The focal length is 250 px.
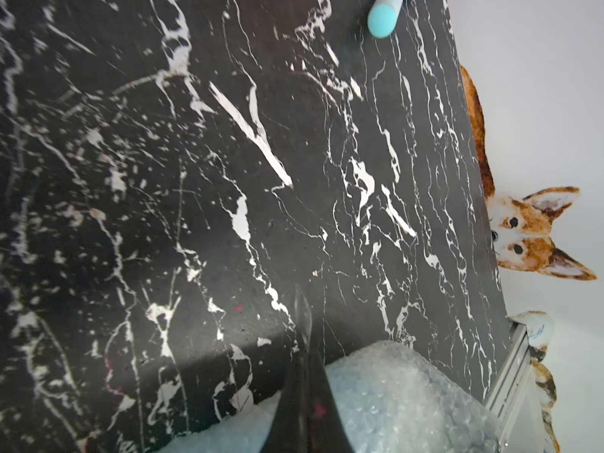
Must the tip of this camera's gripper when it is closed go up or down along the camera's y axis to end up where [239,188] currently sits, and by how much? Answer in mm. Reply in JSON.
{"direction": "up", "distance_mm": 72}

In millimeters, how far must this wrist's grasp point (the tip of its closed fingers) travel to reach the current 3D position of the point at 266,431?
82

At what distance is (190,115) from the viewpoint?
0.15m

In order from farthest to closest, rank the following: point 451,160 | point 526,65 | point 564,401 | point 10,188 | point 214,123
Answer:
point 564,401
point 526,65
point 451,160
point 214,123
point 10,188

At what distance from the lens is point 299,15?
19.8 cm

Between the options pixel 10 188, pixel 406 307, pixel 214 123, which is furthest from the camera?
pixel 406 307

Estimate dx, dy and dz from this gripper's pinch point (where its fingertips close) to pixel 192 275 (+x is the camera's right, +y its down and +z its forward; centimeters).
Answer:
(-6.5, -2.2, 5.4)

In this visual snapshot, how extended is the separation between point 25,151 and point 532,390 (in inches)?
29.43

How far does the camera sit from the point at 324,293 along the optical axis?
20.5cm

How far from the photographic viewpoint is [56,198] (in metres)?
0.12

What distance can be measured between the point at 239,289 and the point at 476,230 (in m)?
0.36

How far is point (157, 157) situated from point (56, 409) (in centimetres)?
11.9

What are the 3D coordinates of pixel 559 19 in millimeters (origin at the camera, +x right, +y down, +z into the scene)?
(343, -257, 325)

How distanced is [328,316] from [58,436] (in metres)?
0.16

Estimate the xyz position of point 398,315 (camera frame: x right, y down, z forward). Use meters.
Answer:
(0.098, 0.085, 0.259)

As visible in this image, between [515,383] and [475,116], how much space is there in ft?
1.45

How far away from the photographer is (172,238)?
144 mm

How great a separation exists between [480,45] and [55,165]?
21.34 inches

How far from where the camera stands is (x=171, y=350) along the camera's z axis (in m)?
0.14

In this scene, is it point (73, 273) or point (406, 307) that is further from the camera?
point (406, 307)

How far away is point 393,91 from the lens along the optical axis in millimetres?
263

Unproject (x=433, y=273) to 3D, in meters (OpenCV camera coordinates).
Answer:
(0.157, 0.052, 0.299)

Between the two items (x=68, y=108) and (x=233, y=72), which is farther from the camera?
(x=233, y=72)

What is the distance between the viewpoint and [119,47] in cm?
13.2

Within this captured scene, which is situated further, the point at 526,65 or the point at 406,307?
the point at 526,65

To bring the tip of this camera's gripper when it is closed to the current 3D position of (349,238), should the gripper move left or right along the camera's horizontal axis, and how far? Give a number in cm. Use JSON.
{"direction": "right", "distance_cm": 4.0}

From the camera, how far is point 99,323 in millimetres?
126
